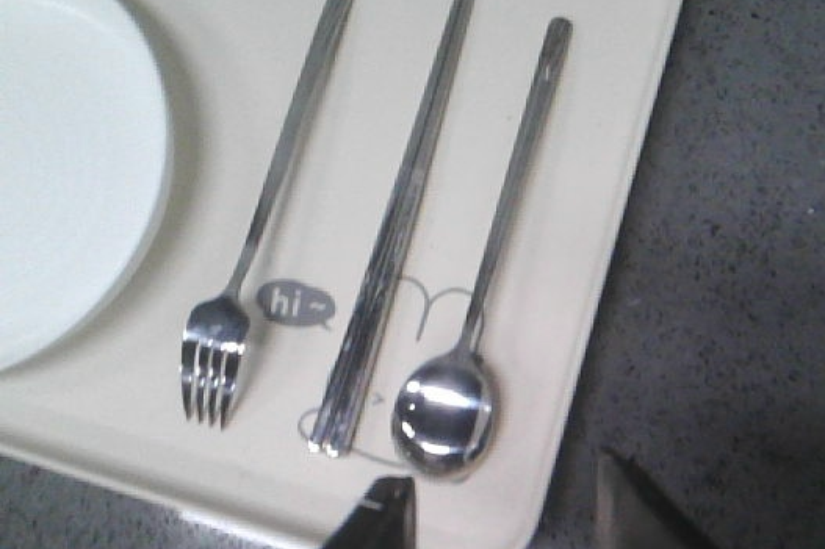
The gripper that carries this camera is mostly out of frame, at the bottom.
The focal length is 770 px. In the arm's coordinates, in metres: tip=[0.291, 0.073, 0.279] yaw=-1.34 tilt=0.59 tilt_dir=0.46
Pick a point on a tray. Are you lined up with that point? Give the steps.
Tray: pixel (91, 413)
Going straight down, the gripper lands at: (585, 504)
Gap right in the image ≈ -0.188 m
Gap up in the image ≈ 0.039 m
Image right, in the arm's axes = (cos(yaw), sin(yaw)) = (cos(-1.34), sin(-1.34)) = (0.229, -0.973)
Image up, in the arm's axes = (-sin(yaw), cos(yaw)) = (0.973, 0.229)
Move = gap right · image right + gap up · image up = -0.188 · (0.229, -0.973) + 0.039 · (0.973, 0.229) = (-0.005, 0.192) m
Goal = tip + move = (0.291, 0.073) + (-0.005, 0.192) = (0.286, 0.265) m
Length of the move = √((-0.005)² + 0.192²) = 0.192 m
Lined up (within 0.02 m)? 0.192 ≥ 0.02, so no
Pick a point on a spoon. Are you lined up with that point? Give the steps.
Spoon: pixel (443, 410)
Going straight down, the gripper lands at: (585, 504)
Gap right in the image ≈ -0.048 m
Gap up in the image ≈ 0.035 m
Image right, in the arm's axes = (cos(yaw), sin(yaw)) = (cos(-1.34), sin(-1.34)) = (0.229, -0.973)
Image up, in the arm's axes = (-sin(yaw), cos(yaw)) = (0.973, 0.229)
Move = gap right · image right + gap up · image up = -0.048 · (0.229, -0.973) + 0.035 · (0.973, 0.229) = (0.023, 0.055) m
Goal = tip + move = (0.291, 0.073) + (0.023, 0.055) = (0.314, 0.128) m
Length of the move = √(0.023² + 0.055²) = 0.060 m
Lined up (within 0.02 m)? 0.060 ≥ 0.02, so no
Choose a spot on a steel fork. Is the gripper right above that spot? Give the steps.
Steel fork: pixel (213, 340)
Going straight down, the gripper lands at: (585, 504)
Gap right in the image ≈ -0.134 m
Gap up in the image ≈ 0.063 m
Image right, in the arm's axes = (cos(yaw), sin(yaw)) = (cos(-1.34), sin(-1.34)) = (0.229, -0.973)
Image up, in the arm's axes = (-sin(yaw), cos(yaw)) = (0.973, 0.229)
Move = gap right · image right + gap up · image up = -0.134 · (0.229, -0.973) + 0.063 · (0.973, 0.229) = (0.031, 0.145) m
Goal = tip + move = (0.291, 0.073) + (0.031, 0.145) = (0.322, 0.218) m
Length of the move = √(0.031² + 0.145²) = 0.148 m
Lined up (within 0.02 m)? 0.148 ≥ 0.02, so no
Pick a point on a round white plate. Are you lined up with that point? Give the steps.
Round white plate: pixel (85, 129)
Going straight down, the gripper lands at: (585, 504)
Gap right in the image ≈ -0.195 m
Gap up in the image ≈ 0.155 m
Image right, in the arm's axes = (cos(yaw), sin(yaw)) = (cos(-1.34), sin(-1.34)) = (0.229, -0.973)
Image up, in the arm's axes = (-sin(yaw), cos(yaw)) = (0.973, 0.229)
Move = gap right · image right + gap up · image up = -0.195 · (0.229, -0.973) + 0.155 · (0.973, 0.229) = (0.106, 0.225) m
Goal = tip + move = (0.291, 0.073) + (0.106, 0.225) = (0.397, 0.298) m
Length of the move = √(0.106² + 0.225²) = 0.249 m
Lined up (within 0.02 m)? 0.249 ≥ 0.02, so no
